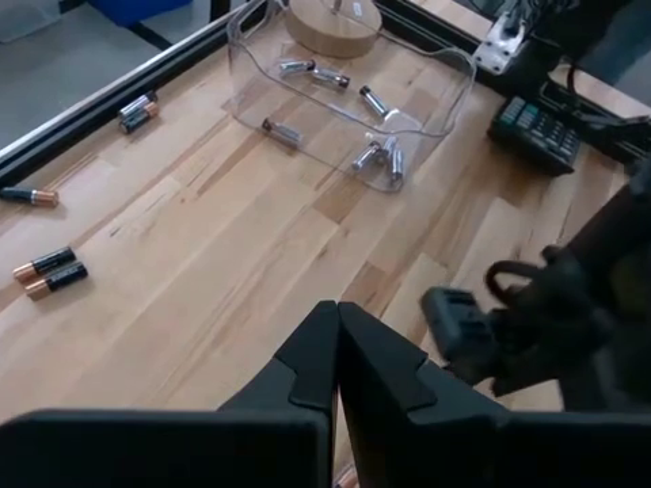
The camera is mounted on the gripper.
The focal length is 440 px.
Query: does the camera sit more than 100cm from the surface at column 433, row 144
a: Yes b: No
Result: b
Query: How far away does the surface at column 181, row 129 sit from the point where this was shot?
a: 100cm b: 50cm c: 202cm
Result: b
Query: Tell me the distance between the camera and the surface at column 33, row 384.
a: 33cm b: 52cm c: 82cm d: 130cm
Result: a
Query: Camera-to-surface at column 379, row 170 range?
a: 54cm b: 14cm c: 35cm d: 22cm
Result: a
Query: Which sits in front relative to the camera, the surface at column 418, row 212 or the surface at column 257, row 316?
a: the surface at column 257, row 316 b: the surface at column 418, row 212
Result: a
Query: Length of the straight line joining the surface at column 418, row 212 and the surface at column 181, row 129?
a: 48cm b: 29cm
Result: b
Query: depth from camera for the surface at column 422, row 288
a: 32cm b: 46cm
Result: b
